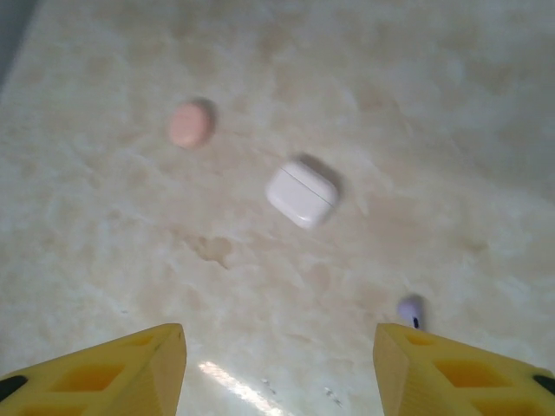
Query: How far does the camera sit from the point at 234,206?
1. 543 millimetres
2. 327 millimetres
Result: 2
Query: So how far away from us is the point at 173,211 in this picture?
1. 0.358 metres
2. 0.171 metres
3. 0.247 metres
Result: 1
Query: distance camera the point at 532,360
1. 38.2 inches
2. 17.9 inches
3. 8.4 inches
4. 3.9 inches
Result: 3
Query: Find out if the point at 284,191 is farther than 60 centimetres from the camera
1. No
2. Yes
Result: 1
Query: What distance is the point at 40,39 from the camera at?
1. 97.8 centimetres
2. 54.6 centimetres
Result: 2
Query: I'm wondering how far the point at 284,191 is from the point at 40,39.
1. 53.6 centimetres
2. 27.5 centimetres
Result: 1
